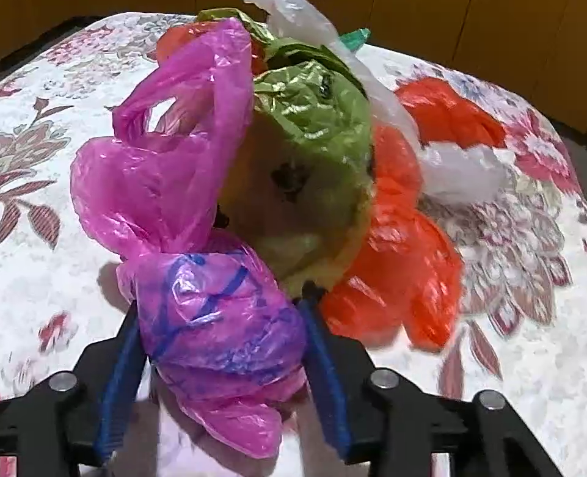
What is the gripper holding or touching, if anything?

A bundled pink plastic bag

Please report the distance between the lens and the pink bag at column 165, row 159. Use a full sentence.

From where the picture was taken, the pink bag at column 165, row 159 is about 10.9 cm away.

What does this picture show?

A gripper's two dark fingers are around a bundled pink plastic bag, with crumpled green, red and whitish plastic bags behind it on a white floral tablecloth.

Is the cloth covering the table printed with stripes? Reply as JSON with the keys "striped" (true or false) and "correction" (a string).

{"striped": false, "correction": "The cloth has a floral pattern with flowers and leaves on a white background."}

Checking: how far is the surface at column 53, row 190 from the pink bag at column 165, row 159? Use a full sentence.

Measured point to point, the surface at column 53, row 190 and the pink bag at column 165, row 159 are 11.6 cm apart.

